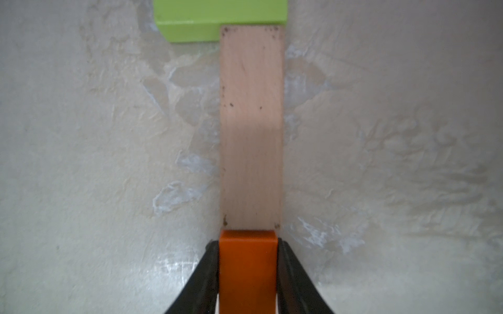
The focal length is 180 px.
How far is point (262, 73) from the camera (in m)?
0.08
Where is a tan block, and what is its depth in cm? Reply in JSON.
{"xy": [251, 122], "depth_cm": 8.3}
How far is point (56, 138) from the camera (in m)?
0.10
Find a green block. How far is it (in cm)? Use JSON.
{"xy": [195, 24], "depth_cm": 8.2}
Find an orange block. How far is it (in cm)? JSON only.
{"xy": [248, 272], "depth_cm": 8.2}
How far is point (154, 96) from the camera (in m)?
0.10
